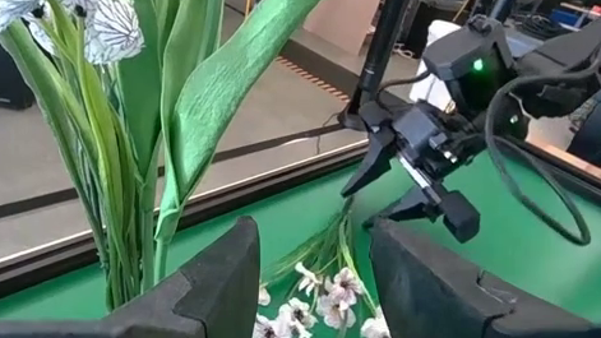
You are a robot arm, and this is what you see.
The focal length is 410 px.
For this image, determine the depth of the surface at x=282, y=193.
about 0.489 metres
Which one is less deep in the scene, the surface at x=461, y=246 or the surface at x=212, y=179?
the surface at x=461, y=246
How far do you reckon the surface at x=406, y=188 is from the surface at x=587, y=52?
about 0.251 metres
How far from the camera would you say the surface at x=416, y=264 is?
about 0.080 metres
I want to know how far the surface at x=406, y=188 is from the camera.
about 0.570 metres
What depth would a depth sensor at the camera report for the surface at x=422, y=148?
about 0.410 metres
